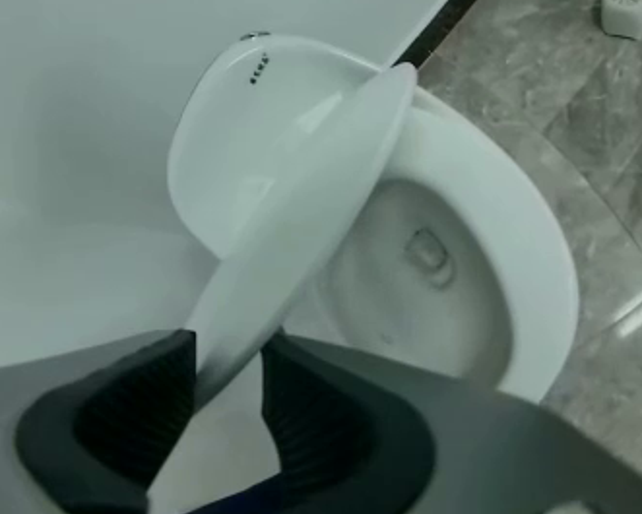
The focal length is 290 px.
**Question:** Say which is nearer to the lens: the spot at column 359, row 64 or the spot at column 483, row 144.
**Answer:** The spot at column 483, row 144

**Question:** Say which is nearer to the lens: the spot at column 20, row 10 or the spot at column 59, row 115.
**Answer:** The spot at column 20, row 10

**Question:** Say which is nearer to the lens: the spot at column 47, row 289 or the spot at column 55, row 6.
**Answer:** The spot at column 55, row 6

